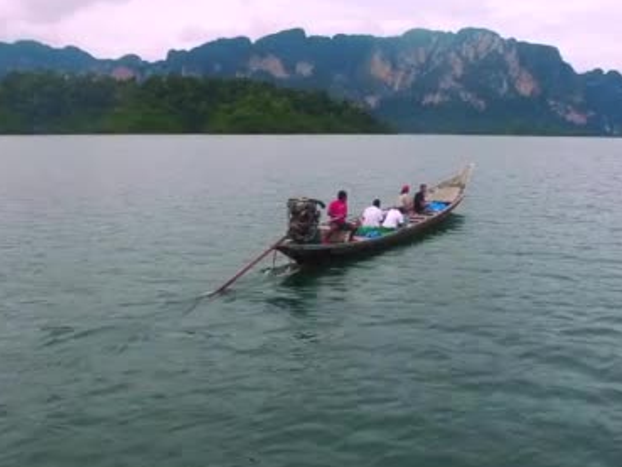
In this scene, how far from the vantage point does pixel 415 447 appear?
12920mm

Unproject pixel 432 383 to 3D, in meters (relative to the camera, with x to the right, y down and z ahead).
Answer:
(2.91, 3.60, 16.06)

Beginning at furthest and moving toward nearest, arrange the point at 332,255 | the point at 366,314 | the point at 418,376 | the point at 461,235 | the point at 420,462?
the point at 461,235 → the point at 332,255 → the point at 366,314 → the point at 418,376 → the point at 420,462

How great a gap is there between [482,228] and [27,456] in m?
32.9

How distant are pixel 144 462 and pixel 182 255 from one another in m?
20.6

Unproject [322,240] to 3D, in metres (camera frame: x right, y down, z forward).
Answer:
(0.53, 0.31, 29.60)

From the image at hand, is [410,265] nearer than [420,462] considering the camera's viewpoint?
No

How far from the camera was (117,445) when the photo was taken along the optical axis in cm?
1310

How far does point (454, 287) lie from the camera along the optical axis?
25944mm

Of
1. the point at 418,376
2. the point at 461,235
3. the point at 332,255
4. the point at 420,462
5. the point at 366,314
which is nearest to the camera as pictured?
the point at 420,462

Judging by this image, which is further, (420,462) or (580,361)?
(580,361)

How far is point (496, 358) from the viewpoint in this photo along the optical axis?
1779 cm

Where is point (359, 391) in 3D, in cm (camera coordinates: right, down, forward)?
(114, 369, 1563)

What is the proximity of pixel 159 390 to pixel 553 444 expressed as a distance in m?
8.73

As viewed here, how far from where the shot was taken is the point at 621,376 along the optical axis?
1641 cm

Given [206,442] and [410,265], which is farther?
[410,265]

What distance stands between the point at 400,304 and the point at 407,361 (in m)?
5.90

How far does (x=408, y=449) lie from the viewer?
12.8m

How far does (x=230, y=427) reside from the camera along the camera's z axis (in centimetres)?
1388

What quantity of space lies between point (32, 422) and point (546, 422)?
10.8m

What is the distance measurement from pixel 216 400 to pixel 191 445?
2174mm

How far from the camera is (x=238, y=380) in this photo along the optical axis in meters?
16.4

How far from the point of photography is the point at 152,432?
44.7 feet
